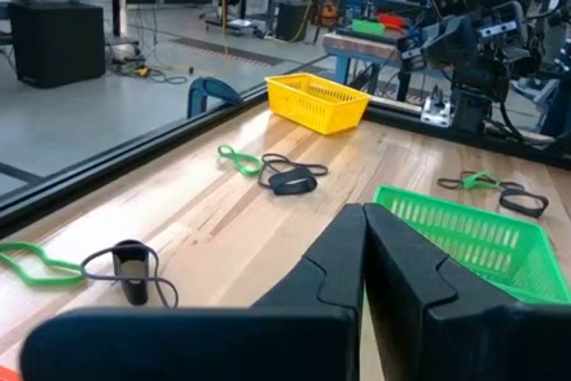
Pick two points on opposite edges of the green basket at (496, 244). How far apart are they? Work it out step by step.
Physical size ≈ 14.8 cm
Edge pixels: (406, 190), (566, 284)
Size in pixels = √((566 - 406)² + (284 - 190)²) = 186 px
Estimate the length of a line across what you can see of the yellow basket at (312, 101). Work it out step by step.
Physical size ≈ 16.1 cm
Edge pixels: (267, 86), (358, 119)
Size in pixels = √((358 - 267)² + (119 - 86)²) = 97 px
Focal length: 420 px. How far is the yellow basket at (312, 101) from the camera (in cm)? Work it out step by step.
Depth = focal length · physical size / size in pixels = 420 · 16.1 / 97 = 69.7 cm
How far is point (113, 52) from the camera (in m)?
4.118
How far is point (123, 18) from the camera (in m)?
4.619
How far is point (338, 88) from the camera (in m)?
0.744
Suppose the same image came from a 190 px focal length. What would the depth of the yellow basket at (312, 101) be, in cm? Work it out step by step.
Depth = focal length · physical size / size in pixels = 190 · 16.1 / 97 = 31.5 cm
